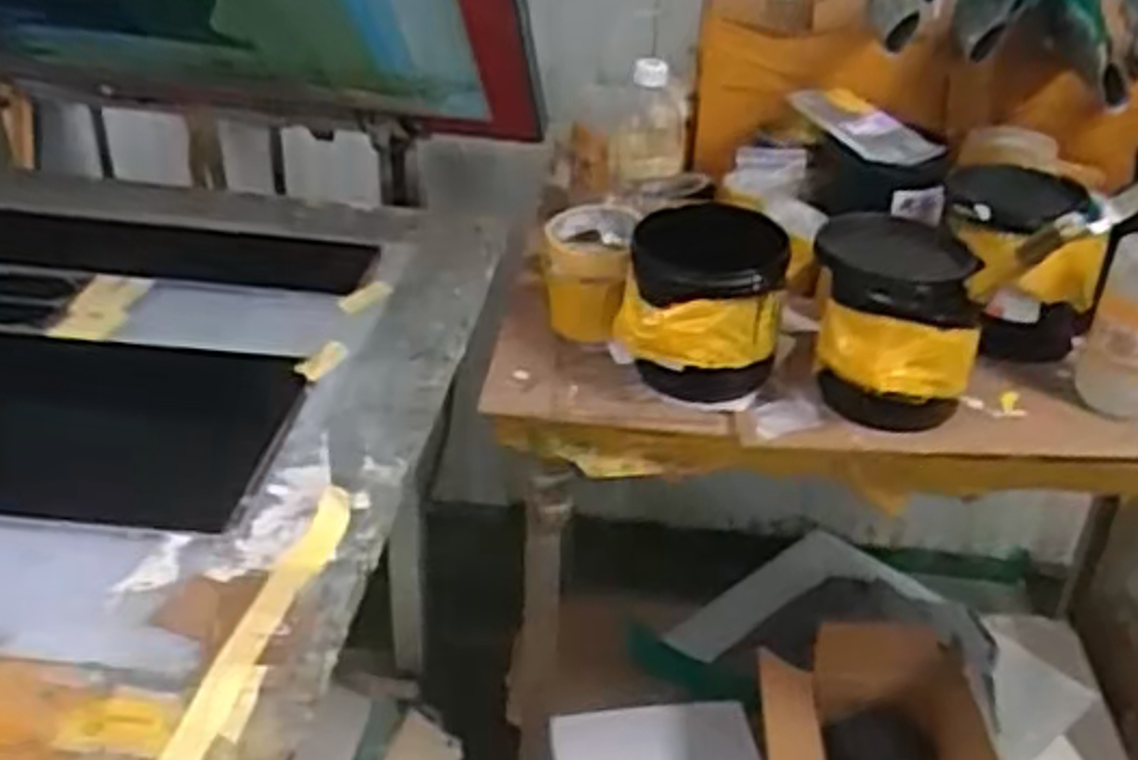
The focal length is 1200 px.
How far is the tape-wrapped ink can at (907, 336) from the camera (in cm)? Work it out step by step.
Edges: (901, 216), (901, 433)
Real span ≈ 17.3 cm
Span in pixels = 433 − 216 = 217 px
Depth = focal length × real span / span in pixels = 1200 × 17.3 / 217 = 95.7 cm
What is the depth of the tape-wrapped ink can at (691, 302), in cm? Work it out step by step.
Edges: (705, 201), (704, 404)
Real span ≈ 16.3 cm
Span in pixels = √((705 − 704)² + (404 − 201)²) = 203 px
Depth = focal length × real span / span in pixels = 1200 × 16.3 / 203 = 96.4 cm
